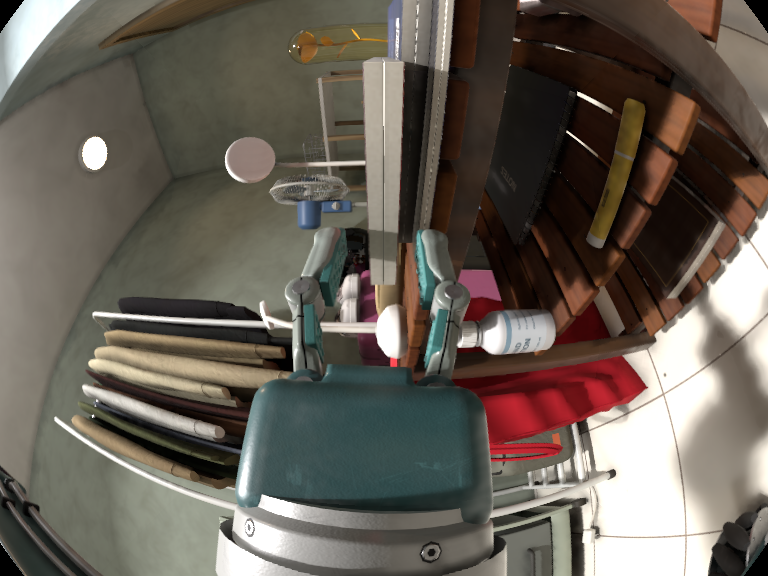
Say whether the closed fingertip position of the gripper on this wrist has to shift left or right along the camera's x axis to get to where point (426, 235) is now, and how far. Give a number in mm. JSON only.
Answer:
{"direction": "right", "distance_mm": 20}

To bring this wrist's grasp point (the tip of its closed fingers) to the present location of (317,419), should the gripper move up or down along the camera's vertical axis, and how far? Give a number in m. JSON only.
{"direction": "down", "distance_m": 0.042}

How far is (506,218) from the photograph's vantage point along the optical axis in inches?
13.87

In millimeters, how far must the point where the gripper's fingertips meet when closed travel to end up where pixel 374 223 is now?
15

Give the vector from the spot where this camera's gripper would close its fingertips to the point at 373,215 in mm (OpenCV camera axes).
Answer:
(-3, -18, -1)

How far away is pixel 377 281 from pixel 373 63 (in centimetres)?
10.6

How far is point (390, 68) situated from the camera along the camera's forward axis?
0.238 feet

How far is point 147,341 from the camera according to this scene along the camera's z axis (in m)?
0.540

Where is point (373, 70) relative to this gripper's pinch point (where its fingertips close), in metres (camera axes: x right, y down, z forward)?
(-0.002, -0.059, -0.046)

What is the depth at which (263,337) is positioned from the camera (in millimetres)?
613

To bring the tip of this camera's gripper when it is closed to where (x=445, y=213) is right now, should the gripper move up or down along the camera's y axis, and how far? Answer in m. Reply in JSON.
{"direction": "up", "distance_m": 0.026}

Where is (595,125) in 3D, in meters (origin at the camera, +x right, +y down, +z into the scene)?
(0.183, -0.141, 0.162)

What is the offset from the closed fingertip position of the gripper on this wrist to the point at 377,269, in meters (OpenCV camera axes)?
(-0.002, 0.004, 0.024)

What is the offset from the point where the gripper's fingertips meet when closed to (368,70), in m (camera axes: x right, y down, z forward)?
(-0.003, -0.059, -0.046)

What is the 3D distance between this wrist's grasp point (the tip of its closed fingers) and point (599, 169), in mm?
211

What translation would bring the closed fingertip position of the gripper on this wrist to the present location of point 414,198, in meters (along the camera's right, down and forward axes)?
(0.019, -0.036, 0.029)

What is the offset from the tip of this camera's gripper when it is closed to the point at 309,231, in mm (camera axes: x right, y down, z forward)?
(-420, -306, 1394)

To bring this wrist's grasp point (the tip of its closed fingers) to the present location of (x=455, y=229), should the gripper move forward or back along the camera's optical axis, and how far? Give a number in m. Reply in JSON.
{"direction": "forward", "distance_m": 0.074}
